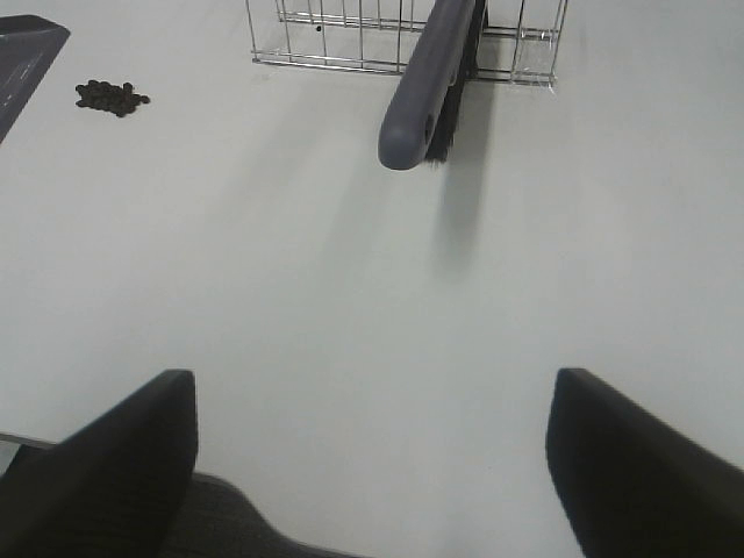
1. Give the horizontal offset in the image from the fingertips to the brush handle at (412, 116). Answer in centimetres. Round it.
Right by 3 centimetres
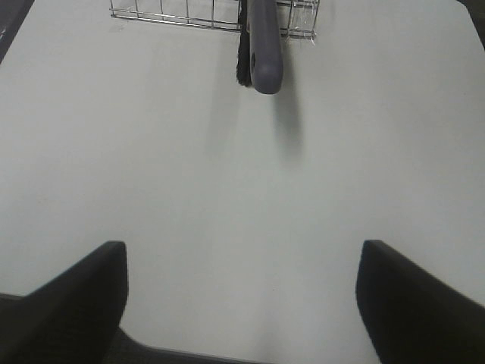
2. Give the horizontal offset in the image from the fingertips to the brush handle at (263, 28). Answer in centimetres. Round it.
Right by 2 centimetres
